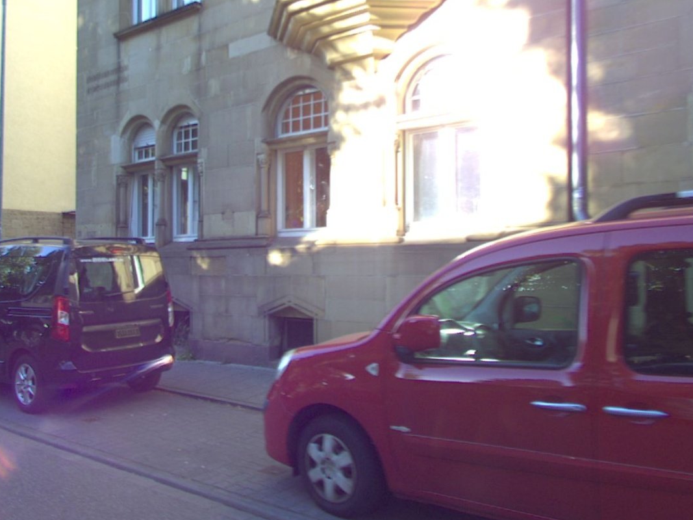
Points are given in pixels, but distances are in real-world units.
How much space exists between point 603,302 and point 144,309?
4.89 metres

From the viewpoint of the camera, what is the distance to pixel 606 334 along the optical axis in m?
3.23

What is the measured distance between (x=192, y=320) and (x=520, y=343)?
22.4 feet

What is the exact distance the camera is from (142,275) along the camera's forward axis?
669cm

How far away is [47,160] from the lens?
58.3 ft

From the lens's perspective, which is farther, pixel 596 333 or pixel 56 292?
pixel 56 292

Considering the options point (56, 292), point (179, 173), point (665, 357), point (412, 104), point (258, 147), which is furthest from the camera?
point (179, 173)

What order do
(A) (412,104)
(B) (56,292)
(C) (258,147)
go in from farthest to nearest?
(C) (258,147) > (A) (412,104) > (B) (56,292)

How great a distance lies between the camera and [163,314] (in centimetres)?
722

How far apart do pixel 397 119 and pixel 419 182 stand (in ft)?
2.85

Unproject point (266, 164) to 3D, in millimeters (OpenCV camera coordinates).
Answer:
(-1134, -1301, 9020)

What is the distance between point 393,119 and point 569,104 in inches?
75.9

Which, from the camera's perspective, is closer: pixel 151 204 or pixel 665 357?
pixel 665 357

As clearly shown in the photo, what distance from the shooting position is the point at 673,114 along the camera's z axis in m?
6.57

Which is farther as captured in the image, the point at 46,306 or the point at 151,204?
the point at 151,204

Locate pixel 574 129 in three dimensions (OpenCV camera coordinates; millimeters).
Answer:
(2227, -1268, 6919)

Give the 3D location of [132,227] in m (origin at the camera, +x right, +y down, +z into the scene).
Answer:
(-3.70, -0.55, 10.81)

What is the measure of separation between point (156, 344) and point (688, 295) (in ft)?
16.5

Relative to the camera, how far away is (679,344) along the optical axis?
10.4 ft

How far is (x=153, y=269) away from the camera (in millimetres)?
6991

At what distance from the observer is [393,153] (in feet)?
26.1

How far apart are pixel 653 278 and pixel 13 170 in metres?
17.5

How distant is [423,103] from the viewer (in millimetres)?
8019
